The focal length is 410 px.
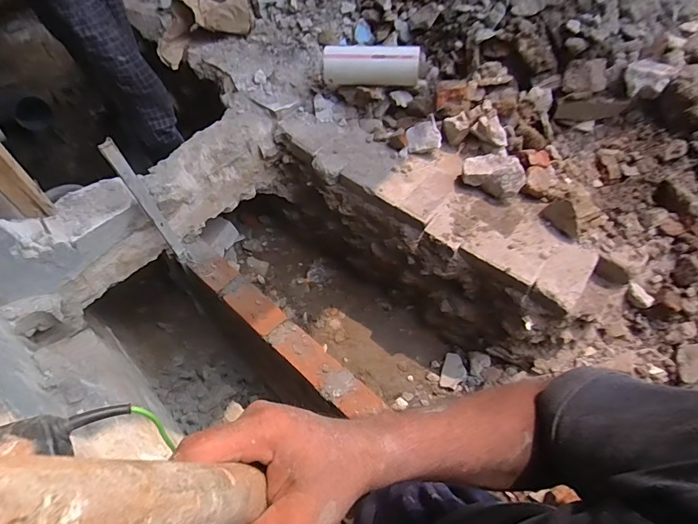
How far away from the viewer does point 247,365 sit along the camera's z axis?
144.5cm

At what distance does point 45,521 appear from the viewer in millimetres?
88

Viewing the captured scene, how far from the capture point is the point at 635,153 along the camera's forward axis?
4.206 feet

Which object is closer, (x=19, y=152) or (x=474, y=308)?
(x=474, y=308)

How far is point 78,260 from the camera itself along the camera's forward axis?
1.054 m

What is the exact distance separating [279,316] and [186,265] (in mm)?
358

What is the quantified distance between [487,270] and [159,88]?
4.195ft

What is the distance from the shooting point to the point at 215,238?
1604mm

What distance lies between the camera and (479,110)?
1.334 meters

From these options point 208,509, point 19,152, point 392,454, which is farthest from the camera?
point 19,152

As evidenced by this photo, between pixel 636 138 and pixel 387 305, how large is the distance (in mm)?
972

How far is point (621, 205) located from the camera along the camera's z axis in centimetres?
118.8

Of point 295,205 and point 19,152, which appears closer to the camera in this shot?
point 295,205

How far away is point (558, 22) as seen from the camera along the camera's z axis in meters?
1.269

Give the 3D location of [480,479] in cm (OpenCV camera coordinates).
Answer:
(10.1, 16.6, 31.1)

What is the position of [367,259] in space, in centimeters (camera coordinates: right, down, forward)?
(6.5, -0.9, 143.1)

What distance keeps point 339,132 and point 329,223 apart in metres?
0.315

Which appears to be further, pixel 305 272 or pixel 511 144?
pixel 305 272

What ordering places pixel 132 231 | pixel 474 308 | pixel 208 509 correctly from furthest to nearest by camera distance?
pixel 474 308 > pixel 132 231 > pixel 208 509

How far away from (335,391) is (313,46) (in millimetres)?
1231

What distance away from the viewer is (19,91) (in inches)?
79.57

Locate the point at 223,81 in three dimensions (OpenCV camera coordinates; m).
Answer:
(-0.469, -0.676, 1.526)

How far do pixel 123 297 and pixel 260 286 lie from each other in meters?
0.539
